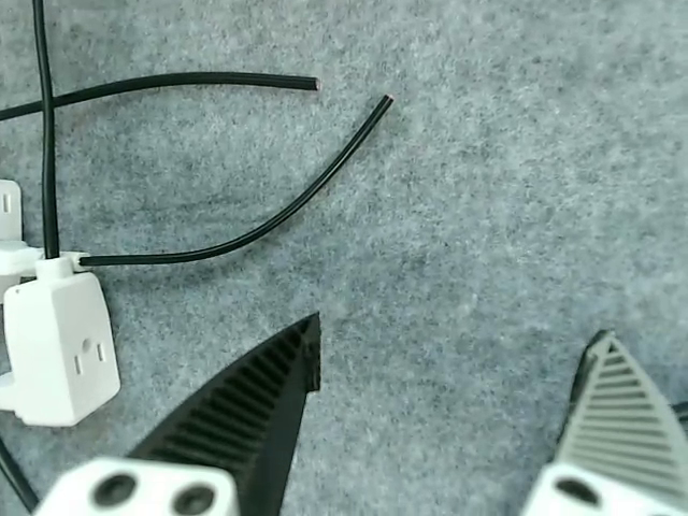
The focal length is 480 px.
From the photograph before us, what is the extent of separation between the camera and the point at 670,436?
0.076 meters

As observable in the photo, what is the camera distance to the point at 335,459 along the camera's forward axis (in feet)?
0.552

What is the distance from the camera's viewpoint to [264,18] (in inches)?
6.74

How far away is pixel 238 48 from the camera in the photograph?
0.174m

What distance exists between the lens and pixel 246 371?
4.14 inches

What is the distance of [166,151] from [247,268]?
54mm

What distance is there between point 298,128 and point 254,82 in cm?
2.2

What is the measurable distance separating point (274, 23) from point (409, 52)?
0.160 feet

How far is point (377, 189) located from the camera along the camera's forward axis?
164mm

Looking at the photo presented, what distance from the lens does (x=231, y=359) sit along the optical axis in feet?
0.578

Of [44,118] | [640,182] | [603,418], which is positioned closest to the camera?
[603,418]

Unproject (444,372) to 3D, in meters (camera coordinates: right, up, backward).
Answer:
(0.033, -0.038, -0.160)

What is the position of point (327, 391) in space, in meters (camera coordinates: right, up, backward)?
(-0.006, -0.046, -0.169)

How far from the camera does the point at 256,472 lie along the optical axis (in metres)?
0.083

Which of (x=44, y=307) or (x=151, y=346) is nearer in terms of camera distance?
(x=44, y=307)

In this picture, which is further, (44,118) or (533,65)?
(44,118)

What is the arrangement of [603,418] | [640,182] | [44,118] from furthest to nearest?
[44,118]
[640,182]
[603,418]

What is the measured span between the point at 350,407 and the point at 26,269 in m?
0.122

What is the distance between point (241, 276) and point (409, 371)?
2.66 inches

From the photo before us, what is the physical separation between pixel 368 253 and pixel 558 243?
6.0 centimetres

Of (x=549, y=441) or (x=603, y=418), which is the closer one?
(x=603, y=418)

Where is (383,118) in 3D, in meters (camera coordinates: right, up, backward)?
(0.013, 0.047, -0.163)

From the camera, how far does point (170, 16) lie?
179 millimetres
